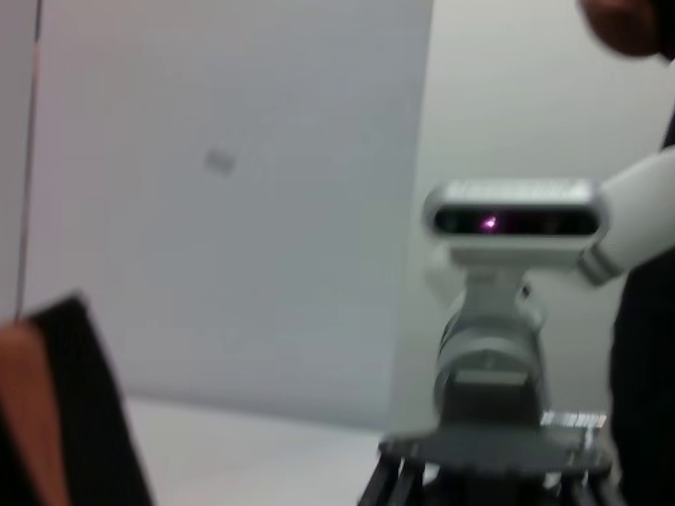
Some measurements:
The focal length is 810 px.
Q: Pixel (501, 147) is how far from the camera?
[1] 12.5 meters [2] 3.5 meters [3] 6.6 meters [4] 1.8 meters
A: [4]
Q: i need the depth for pixel (483, 128)
[1] 3.7 meters [2] 1.8 meters [3] 2.6 meters [4] 1.3 meters
A: [2]
Q: Depth reading at pixel (436, 72)?
[1] 1.8 meters [2] 3.3 meters
A: [1]
Q: 5 meters — is pixel (602, 325) closer than that to the camera?
[1] Yes [2] No
A: [1]
Q: From where this photo was taken, how far away is pixel (238, 114)?
[1] 1.2 meters [2] 0.8 meters [3] 1.8 meters [4] 2.5 meters
A: [2]
